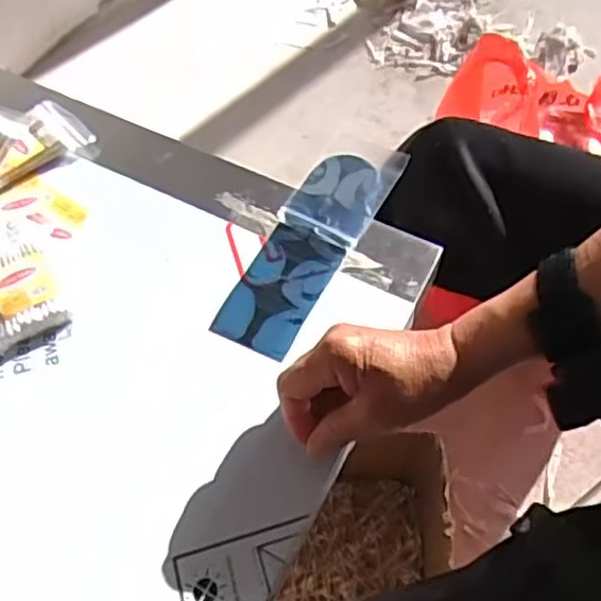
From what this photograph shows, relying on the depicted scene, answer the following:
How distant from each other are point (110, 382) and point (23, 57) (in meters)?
0.994

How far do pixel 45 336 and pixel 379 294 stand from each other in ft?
0.796

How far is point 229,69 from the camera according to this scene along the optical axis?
4.835 ft

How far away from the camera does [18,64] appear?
1.263 m

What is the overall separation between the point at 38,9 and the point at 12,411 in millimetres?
957

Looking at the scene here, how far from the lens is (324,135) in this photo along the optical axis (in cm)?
119.5

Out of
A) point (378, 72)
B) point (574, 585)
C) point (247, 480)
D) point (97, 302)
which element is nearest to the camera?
point (574, 585)

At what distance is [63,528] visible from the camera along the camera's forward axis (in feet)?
1.424

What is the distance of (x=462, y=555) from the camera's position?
0.860 metres

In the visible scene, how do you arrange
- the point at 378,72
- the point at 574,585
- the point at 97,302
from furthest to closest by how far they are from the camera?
the point at 378,72
the point at 97,302
the point at 574,585

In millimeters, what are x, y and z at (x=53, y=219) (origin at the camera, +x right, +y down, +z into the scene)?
(-195, -65, 553)

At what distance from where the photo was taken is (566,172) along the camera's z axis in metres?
0.556

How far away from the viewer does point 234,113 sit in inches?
51.08

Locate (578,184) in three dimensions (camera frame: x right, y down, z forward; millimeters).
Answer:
(222, -94, 556)

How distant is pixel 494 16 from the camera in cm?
138.8

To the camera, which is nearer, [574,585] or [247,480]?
[574,585]

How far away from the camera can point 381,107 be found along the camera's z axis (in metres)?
1.225

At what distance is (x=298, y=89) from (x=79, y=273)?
0.886 m

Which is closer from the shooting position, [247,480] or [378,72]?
[247,480]

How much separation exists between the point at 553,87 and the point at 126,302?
692 mm

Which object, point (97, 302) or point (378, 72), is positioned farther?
point (378, 72)

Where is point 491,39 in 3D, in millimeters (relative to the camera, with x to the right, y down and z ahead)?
(219, -301, 789)

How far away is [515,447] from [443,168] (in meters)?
0.501
